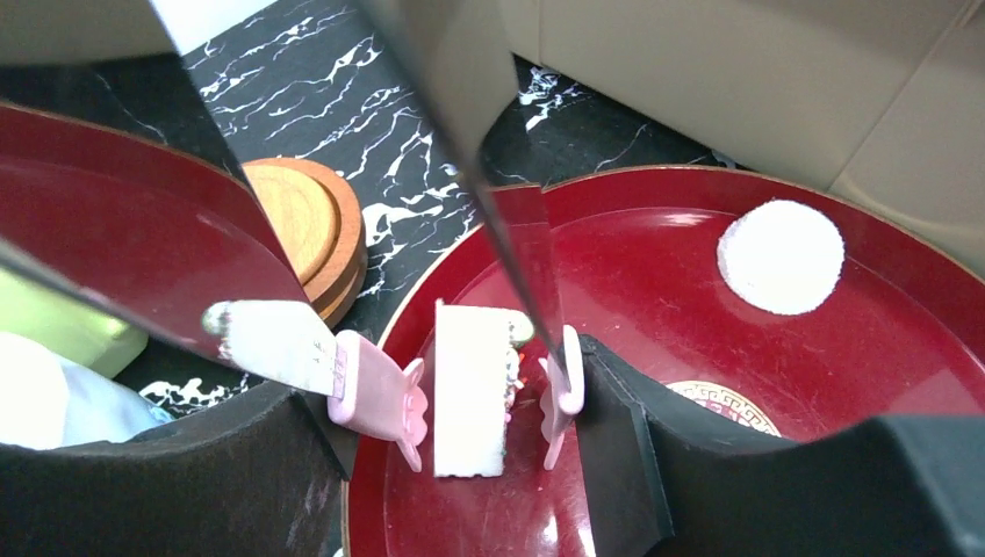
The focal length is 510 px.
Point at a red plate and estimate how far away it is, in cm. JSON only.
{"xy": [863, 359], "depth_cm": 23.5}
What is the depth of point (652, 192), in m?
0.281
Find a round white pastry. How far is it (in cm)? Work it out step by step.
Position in the image: (781, 246)
Endpoints: (762, 309), (797, 203)
Span in pixels = sqrt((797 - 762)**2 + (309 - 203)**2) = 112 px
True span ~ 5.5 cm
Depth = focal length * true span / span in pixels = 510 * 5.5 / 112 = 25.0 cm
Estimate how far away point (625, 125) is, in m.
0.330
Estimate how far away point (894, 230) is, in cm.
24.4
